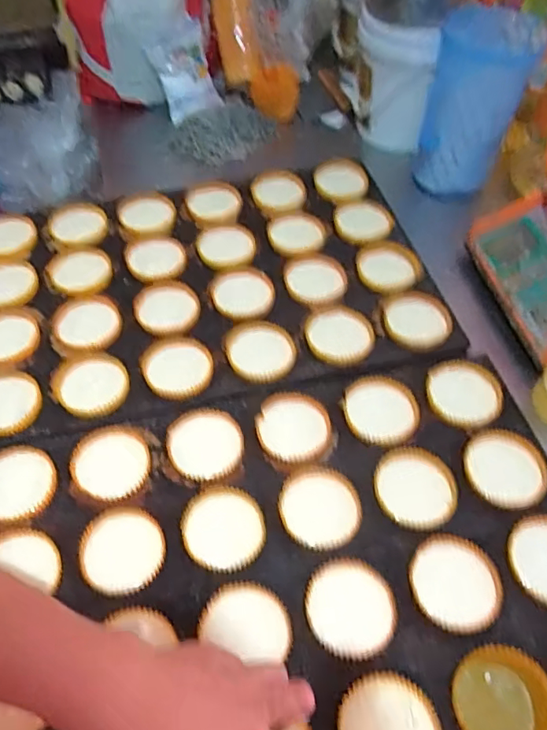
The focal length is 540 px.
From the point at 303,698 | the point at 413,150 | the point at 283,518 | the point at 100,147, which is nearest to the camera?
the point at 303,698

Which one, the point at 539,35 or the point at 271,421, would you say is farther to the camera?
the point at 539,35

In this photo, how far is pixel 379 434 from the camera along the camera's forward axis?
55.8 cm

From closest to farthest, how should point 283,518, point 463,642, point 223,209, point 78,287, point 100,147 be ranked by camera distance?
point 463,642
point 283,518
point 78,287
point 223,209
point 100,147

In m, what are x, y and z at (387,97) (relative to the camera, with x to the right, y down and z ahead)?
(0.175, -0.410, 0.872)

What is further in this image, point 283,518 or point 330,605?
point 283,518

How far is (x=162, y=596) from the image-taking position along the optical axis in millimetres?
459

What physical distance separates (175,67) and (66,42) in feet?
0.927

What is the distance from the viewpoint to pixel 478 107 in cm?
77.2

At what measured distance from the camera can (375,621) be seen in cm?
44.7

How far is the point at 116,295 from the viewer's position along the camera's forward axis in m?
0.706

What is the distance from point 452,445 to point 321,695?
27.2 centimetres

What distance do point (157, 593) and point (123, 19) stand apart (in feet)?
2.877

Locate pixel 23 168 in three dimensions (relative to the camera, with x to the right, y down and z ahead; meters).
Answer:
(-0.497, -0.385, 1.083)

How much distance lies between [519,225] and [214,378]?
1.485 ft

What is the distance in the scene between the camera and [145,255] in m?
0.717

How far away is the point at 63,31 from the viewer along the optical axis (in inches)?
40.88

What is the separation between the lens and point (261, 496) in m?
0.518

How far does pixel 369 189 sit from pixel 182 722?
731 mm

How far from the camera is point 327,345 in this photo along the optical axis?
642 millimetres

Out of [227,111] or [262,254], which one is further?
[227,111]

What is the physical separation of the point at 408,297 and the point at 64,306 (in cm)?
43.0

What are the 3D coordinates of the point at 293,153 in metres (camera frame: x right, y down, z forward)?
(0.033, -0.366, 0.971)
